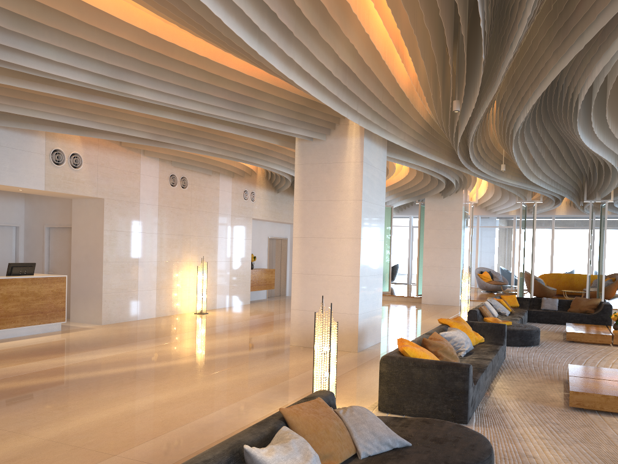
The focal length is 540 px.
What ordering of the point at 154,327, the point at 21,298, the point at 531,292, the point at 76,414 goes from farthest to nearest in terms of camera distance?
the point at 531,292 → the point at 154,327 → the point at 21,298 → the point at 76,414

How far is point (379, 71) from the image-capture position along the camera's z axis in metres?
6.97

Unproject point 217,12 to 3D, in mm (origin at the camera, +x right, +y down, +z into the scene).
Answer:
(-729, -1754, 4503)

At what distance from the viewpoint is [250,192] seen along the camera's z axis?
1646 centimetres

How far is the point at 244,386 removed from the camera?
6.44m

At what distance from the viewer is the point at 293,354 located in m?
8.51

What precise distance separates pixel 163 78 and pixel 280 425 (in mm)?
4942

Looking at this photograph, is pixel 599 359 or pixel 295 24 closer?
pixel 295 24

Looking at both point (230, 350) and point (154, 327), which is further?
point (154, 327)

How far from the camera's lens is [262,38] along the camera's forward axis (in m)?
5.37

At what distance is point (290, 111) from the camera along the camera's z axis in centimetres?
840

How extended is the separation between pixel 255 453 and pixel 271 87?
6004mm

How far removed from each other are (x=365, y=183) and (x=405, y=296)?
1023 cm

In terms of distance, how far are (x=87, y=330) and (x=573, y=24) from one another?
942cm

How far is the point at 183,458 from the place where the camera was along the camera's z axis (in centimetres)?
416

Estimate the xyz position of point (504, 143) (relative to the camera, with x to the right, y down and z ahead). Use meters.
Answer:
(3.68, -1.67, 10.22)

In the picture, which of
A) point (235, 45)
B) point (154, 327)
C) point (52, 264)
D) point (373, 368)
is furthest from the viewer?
point (52, 264)

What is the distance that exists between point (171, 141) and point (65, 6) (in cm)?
458

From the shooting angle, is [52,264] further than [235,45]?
Yes

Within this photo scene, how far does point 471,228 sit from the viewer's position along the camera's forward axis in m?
18.4

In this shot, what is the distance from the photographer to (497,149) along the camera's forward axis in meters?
11.5

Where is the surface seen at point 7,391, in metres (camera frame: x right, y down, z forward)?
(-3.31, 1.76, 5.99)

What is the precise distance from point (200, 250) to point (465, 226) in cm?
896
